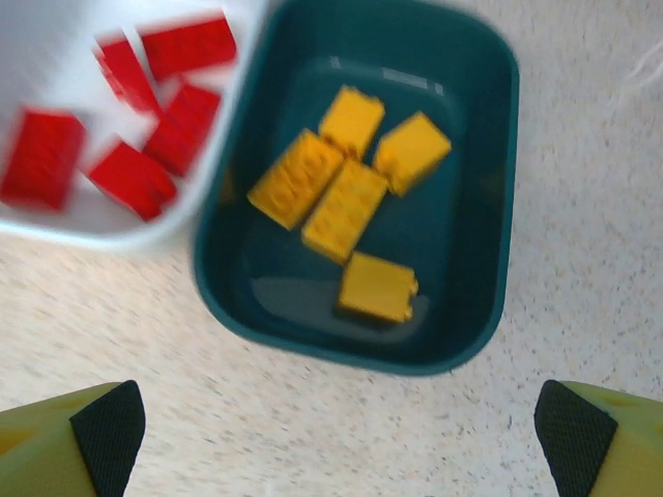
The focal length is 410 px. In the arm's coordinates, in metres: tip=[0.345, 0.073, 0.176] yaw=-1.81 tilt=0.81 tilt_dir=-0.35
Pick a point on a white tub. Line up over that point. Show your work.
White tub: at (104, 223)
Where the gripper would land: (307, 401)
Gap right in the image: about -0.136 m
Gap up in the image: about 0.111 m
Image right, in the arm's axes = (cos(yaw), sin(yaw)) = (cos(-1.81), sin(-1.81)) = (-0.237, -0.972)
Image up, in the arm's axes = (-sin(yaw), cos(yaw)) = (0.972, -0.237)
Move = gap right * image right + gap up * image up = -0.136 * (-0.237, -0.972) + 0.111 * (0.972, -0.237) = (0.140, 0.106) m
Goal = tip + move = (0.345, 0.073) + (0.140, 0.106) = (0.485, 0.179) m
Length of the move = sqrt(0.140^2 + 0.106^2) = 0.176 m
Lined up before the move (within 0.02 m)? 0.176 >= 0.02, so no
